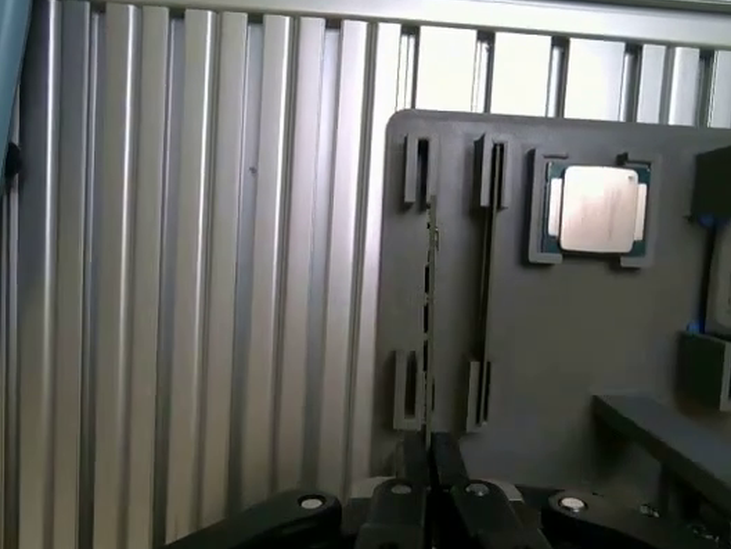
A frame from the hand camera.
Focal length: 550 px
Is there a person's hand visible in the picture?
No, there isn't.
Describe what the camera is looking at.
A dark grey fixture with several raised holders sits on a ridged, silvery metal surface. One holder contains a computer chip with a shiny metal lid, and thin upright pieces stand in the slots to its left. Black gripper parts reach in from the bottom of the view.
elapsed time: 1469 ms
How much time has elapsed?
The elapsed time is 1469 ms.
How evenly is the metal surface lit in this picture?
The lighting is uneven, with bright glare near the top right and duller areas elsewhere on the metal.
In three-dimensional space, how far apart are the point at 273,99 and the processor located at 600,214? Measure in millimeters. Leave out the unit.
176
